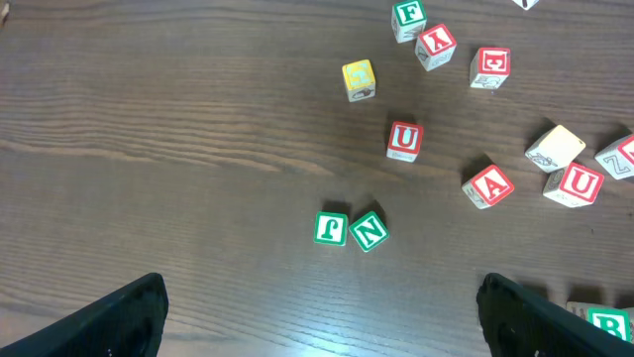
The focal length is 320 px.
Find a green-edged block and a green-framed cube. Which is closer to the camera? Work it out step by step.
Green-edged block: at (369, 229), depth ≈ 30.9 cm
Green-framed cube: at (610, 318), depth ≈ 26.5 cm
Compare the depths: 26.5 < 30.9
Closer to the camera: green-framed cube
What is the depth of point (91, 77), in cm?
43.2
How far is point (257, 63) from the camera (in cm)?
39.9
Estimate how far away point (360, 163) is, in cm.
35.4
